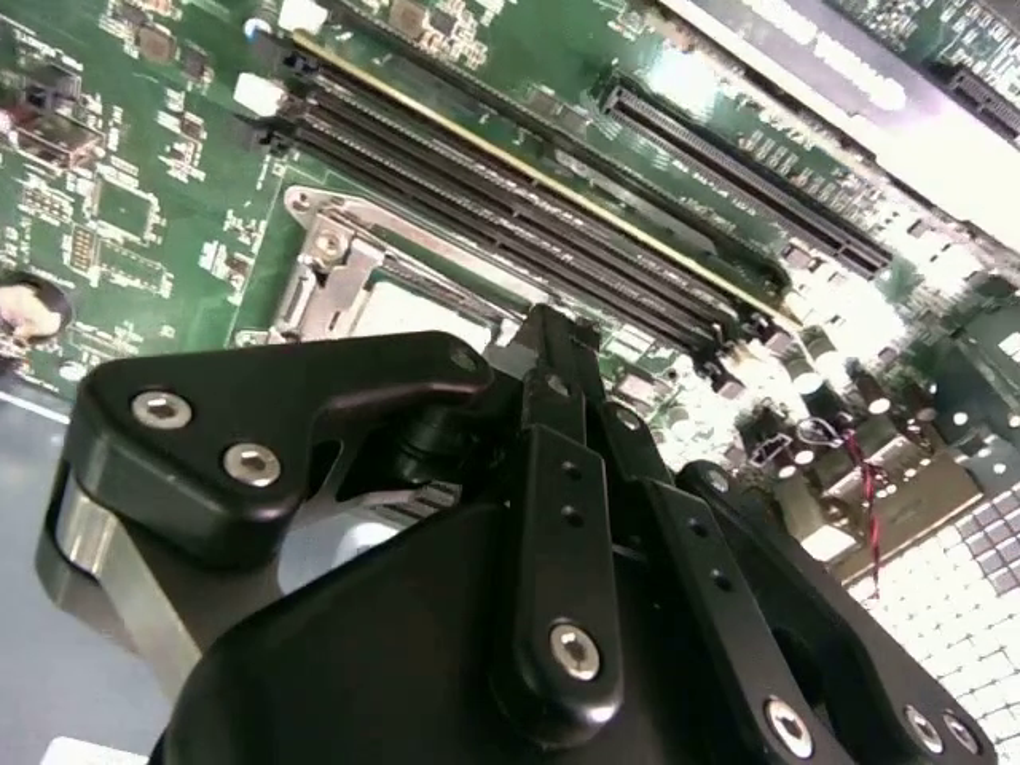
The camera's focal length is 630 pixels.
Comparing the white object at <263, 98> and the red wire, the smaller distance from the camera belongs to the white object.
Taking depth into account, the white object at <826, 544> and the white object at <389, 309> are 164 millimeters apart.
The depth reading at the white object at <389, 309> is 189 millimeters.
